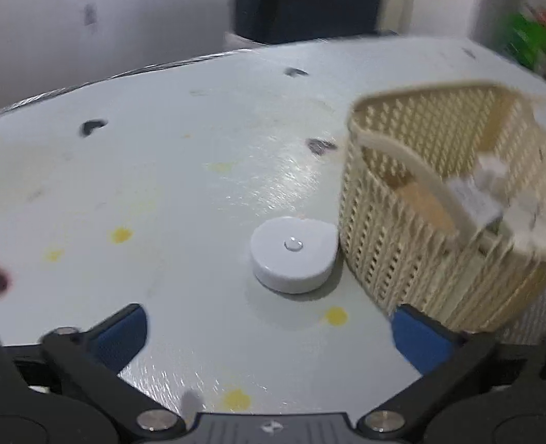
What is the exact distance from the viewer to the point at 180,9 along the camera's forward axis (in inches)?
37.07

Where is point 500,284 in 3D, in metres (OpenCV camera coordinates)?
(0.096, 0.027, 0.141)

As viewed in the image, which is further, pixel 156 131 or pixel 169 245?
pixel 156 131

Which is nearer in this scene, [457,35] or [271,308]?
[271,308]

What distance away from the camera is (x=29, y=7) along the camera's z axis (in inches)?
28.03

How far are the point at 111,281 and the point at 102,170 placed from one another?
0.118m

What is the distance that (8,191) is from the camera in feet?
0.886

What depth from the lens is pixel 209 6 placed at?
98.0 cm

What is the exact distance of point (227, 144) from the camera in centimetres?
33.1

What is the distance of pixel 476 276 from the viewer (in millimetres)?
145

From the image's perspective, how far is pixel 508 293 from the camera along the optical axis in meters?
0.144

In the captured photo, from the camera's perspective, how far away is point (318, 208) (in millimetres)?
279

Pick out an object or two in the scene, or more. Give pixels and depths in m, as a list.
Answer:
- white round puck [294,255]: 0.224 m
- basket [452,202]: 0.135 m
- pale desk [168,175]: 0.295 m

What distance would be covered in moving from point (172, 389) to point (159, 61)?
103.4cm

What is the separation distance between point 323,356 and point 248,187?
0.143 m

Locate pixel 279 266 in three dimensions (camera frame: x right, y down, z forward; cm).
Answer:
(0.4, 2.5, 21.7)

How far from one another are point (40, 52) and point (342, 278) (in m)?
0.988

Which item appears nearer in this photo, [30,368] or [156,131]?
[30,368]
